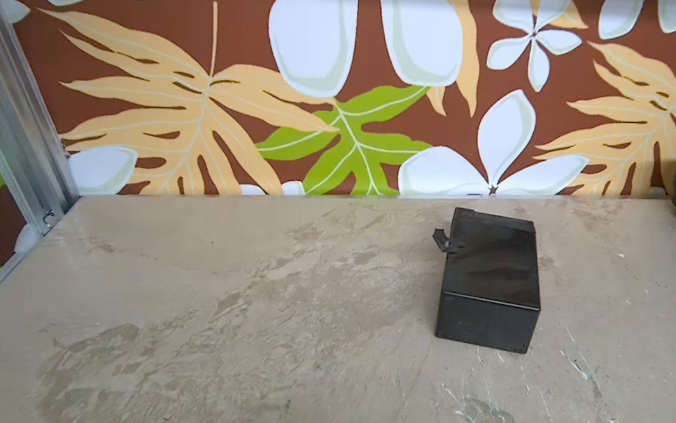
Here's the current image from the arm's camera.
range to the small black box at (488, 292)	0.274 m.
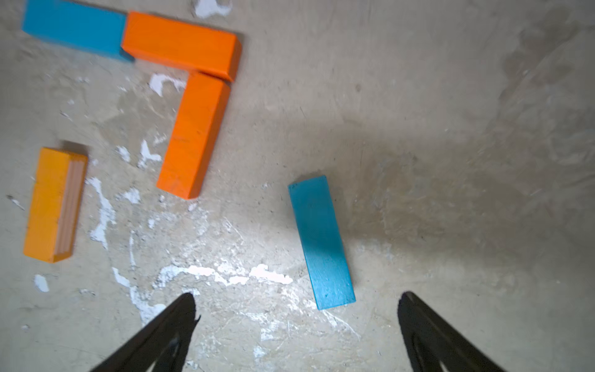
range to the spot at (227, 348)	0.177 m.
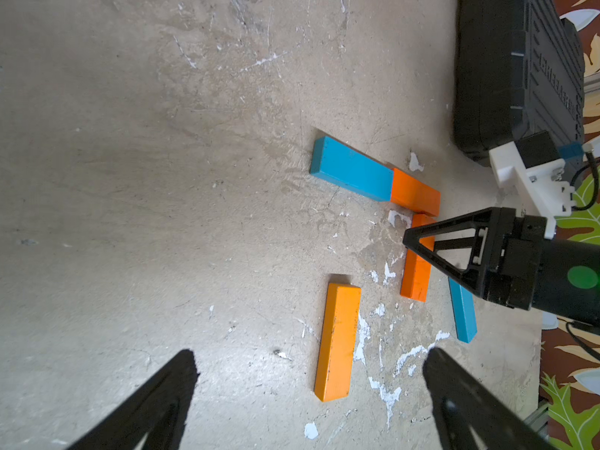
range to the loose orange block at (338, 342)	0.212 m.
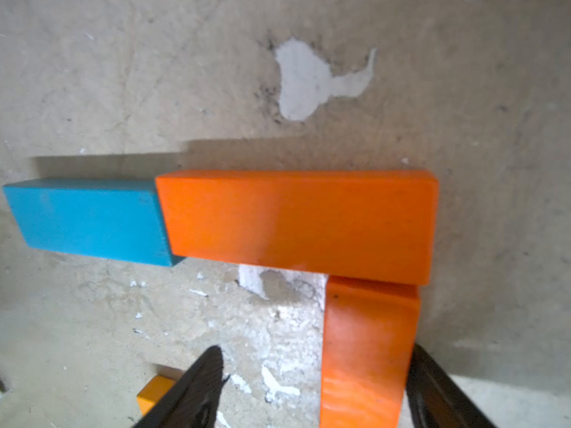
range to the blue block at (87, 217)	0.111 m.
